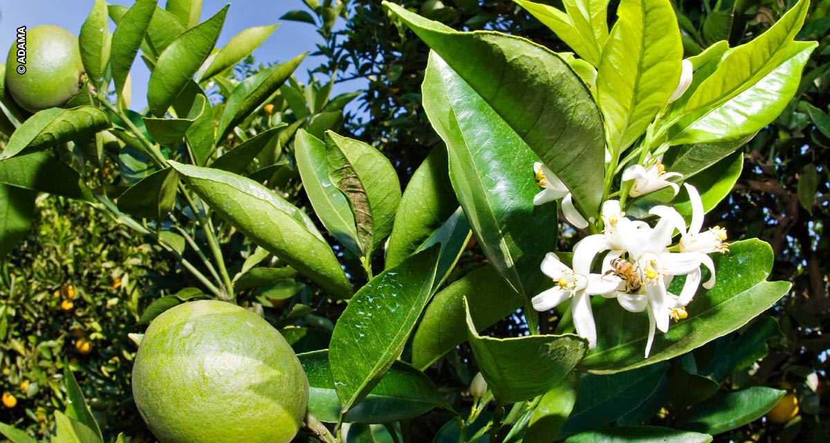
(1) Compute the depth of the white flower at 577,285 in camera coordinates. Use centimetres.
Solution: Around 33 centimetres.
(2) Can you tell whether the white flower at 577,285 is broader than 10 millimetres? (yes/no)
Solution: yes
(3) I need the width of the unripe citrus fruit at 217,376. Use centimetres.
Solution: Maybe 7 centimetres.
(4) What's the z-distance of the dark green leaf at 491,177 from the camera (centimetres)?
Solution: It's roughly 37 centimetres from the lens.
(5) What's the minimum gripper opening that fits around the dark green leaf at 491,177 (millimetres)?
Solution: 54 millimetres
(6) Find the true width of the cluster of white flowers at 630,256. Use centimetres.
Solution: Maybe 7 centimetres.
